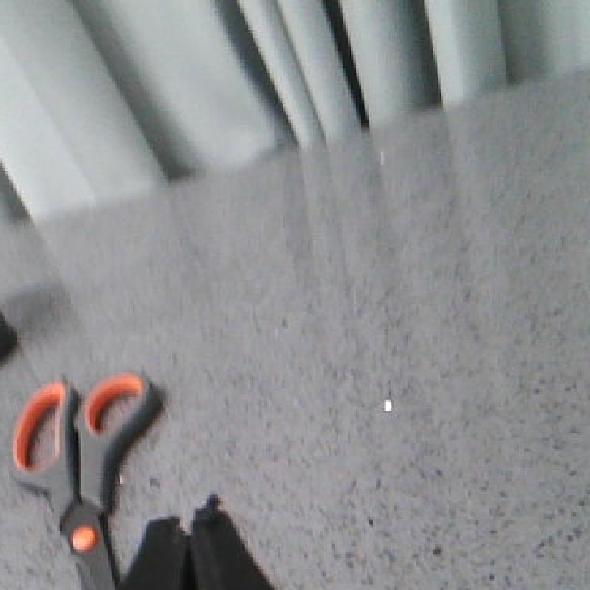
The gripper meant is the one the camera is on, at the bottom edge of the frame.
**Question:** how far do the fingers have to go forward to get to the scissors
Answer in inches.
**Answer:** Approx. 8.5in

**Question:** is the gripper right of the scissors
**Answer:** Yes

